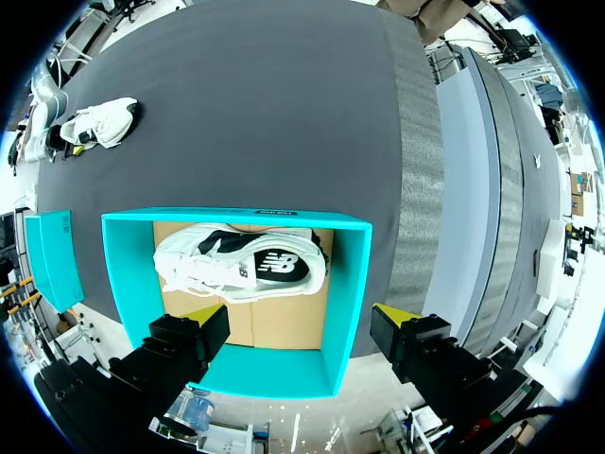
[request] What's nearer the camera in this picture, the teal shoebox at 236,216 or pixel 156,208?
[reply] teal shoebox at 236,216
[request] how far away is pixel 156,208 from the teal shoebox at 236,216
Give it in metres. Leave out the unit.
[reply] 0.205
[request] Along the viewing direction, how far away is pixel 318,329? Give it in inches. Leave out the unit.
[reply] 14.7
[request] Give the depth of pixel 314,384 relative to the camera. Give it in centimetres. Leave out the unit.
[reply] 28.0
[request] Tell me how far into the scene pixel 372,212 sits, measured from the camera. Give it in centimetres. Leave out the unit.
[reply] 34.8
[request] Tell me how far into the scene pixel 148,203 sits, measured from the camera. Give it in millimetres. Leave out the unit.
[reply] 316
